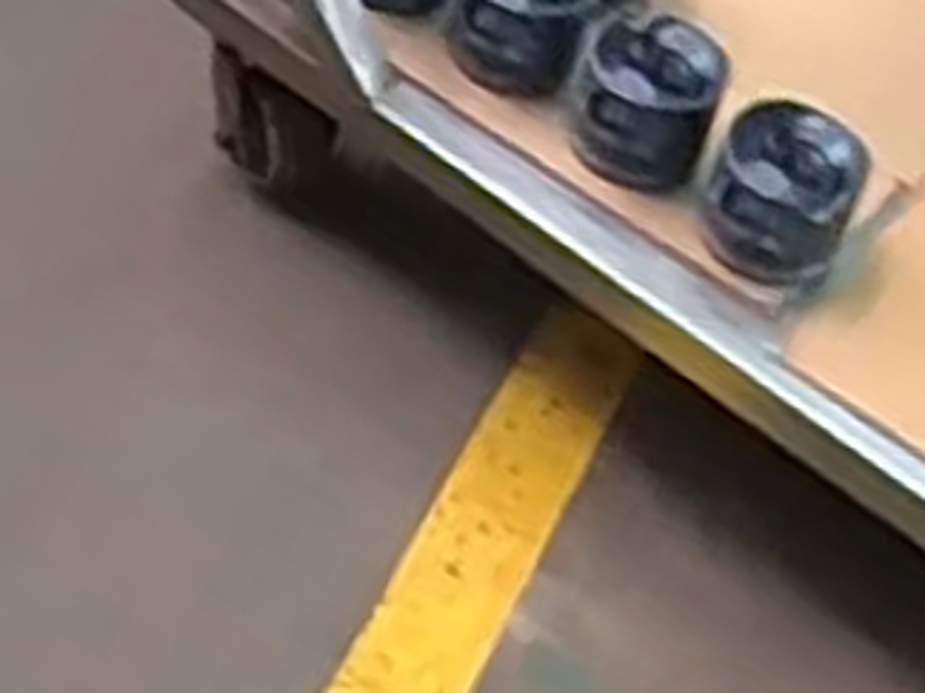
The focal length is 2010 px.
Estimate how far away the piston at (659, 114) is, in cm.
128.2
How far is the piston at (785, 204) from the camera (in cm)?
124.1
